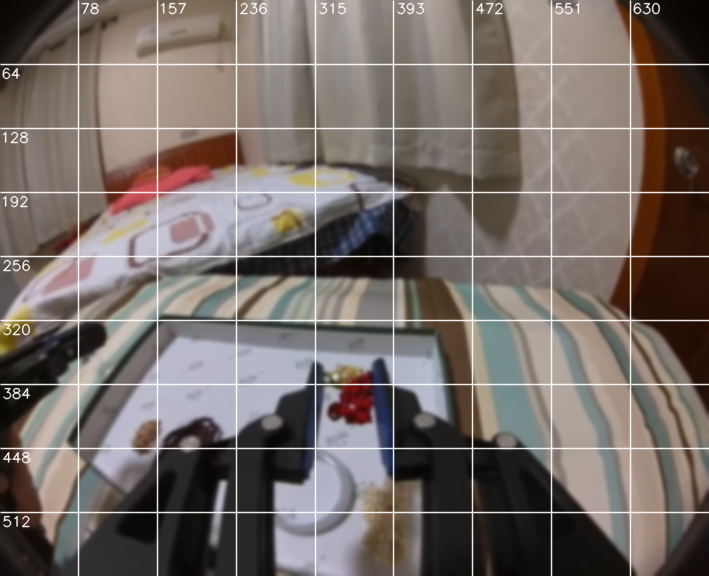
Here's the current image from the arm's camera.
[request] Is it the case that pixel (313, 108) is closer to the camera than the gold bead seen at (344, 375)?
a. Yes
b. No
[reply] b
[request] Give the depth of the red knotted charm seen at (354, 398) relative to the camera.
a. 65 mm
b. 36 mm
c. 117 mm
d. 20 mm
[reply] c
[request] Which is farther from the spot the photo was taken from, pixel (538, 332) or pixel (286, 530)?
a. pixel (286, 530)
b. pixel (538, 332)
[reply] b
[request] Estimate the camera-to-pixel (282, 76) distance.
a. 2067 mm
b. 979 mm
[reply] b
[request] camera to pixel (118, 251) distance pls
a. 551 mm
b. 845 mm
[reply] a
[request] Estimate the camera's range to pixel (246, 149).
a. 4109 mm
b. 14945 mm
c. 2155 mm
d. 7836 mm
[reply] c
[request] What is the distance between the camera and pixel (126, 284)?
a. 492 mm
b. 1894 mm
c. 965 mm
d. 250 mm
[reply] a
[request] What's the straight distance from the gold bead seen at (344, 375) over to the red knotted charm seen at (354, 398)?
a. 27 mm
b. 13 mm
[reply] b
